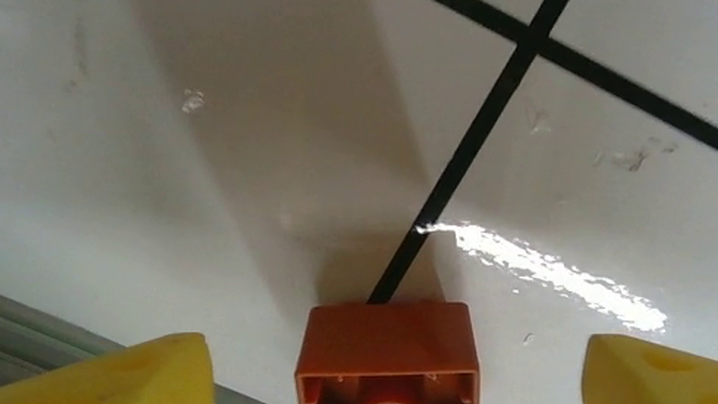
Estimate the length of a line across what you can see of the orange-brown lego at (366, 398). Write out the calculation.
Physical size ≈ 3.2 cm
Opposite edges: (299, 398), (478, 398)
Apparent size = 478 − 299 = 179 px
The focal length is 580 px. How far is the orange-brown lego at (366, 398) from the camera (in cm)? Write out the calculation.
Depth = focal length × physical size ÷ apparent size = 580 × 3.2 ÷ 179 = 10.4 cm
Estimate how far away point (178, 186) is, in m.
0.11
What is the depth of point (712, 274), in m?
0.12
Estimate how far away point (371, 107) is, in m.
0.11
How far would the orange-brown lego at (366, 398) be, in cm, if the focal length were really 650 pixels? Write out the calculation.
Depth = focal length × physical size ÷ apparent size = 650 × 3.2 ÷ 179 = 11.6 cm
